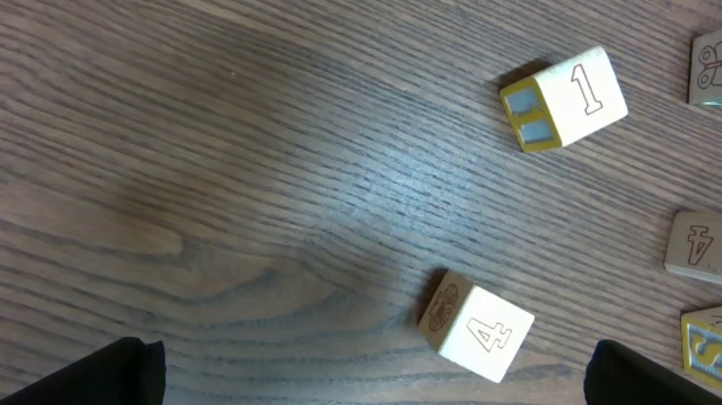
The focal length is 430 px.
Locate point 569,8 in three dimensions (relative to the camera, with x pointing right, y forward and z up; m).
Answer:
(0.094, 0.193, 0.087)

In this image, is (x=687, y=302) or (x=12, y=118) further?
(x=687, y=302)

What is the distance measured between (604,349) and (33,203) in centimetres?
19.7

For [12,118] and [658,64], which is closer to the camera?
[12,118]

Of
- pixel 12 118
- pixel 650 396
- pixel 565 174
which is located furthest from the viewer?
pixel 565 174

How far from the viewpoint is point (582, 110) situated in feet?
0.54

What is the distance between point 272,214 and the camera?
17.8cm

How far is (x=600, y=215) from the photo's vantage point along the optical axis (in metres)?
0.20

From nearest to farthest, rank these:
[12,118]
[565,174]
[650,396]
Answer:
[650,396], [12,118], [565,174]

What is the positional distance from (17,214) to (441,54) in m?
0.18

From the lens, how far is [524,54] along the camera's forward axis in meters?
0.19

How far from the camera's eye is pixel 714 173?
0.681 feet

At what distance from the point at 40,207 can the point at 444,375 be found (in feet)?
0.60

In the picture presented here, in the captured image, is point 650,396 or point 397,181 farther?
point 397,181

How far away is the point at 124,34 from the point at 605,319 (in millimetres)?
246

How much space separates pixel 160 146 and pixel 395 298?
0.12 metres

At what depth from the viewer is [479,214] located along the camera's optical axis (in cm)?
19.2

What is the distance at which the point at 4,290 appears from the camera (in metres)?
0.16

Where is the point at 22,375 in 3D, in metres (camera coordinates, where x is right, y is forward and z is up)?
(-0.135, 0.166, -0.069)

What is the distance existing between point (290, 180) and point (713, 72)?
7.61 inches

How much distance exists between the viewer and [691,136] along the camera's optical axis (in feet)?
0.67

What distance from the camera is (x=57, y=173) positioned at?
165mm

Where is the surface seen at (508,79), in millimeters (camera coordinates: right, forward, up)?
(66, 191, 55)
